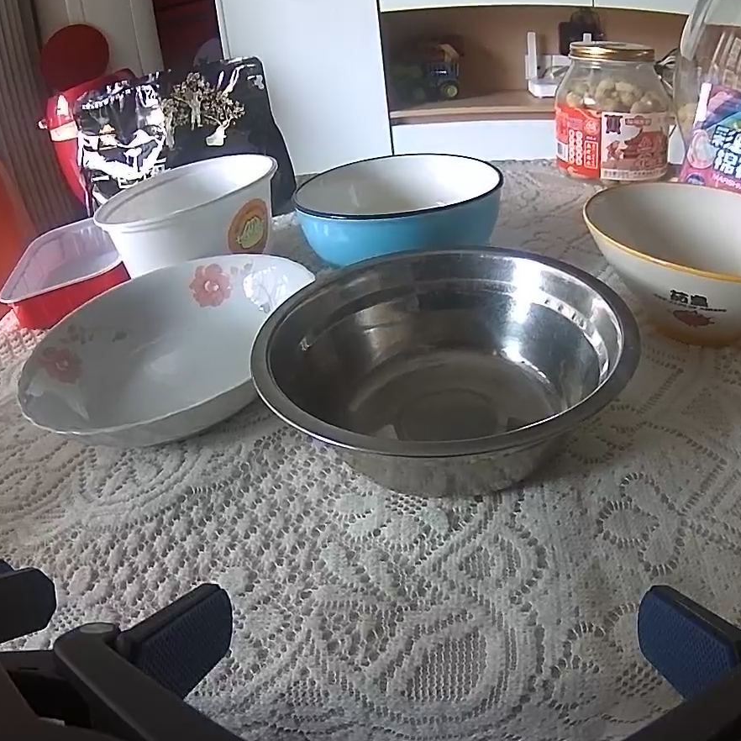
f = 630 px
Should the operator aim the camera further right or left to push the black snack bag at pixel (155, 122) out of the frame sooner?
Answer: right
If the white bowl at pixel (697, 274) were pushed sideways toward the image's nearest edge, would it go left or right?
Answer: right
